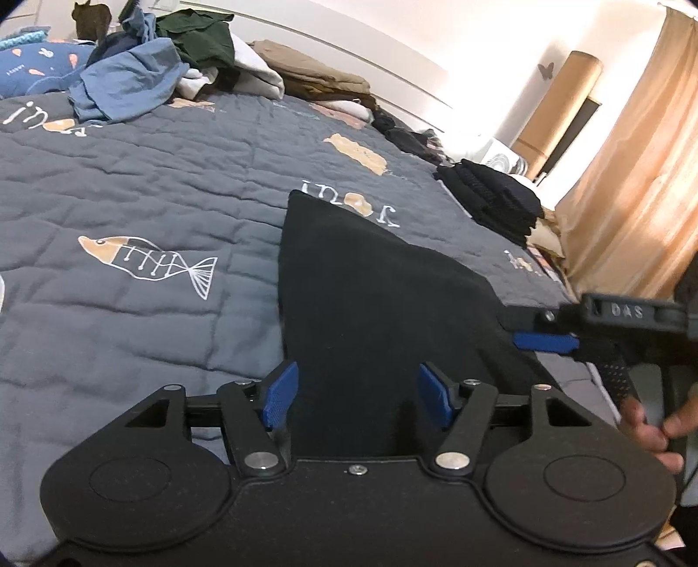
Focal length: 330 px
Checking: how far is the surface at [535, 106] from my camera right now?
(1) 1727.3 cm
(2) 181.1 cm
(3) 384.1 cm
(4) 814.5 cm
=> 2
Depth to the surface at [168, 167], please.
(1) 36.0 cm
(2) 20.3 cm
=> 1
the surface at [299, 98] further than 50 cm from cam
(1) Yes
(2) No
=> 1
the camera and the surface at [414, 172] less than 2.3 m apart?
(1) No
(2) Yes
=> 2
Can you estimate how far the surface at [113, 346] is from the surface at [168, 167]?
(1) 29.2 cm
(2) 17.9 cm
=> 1
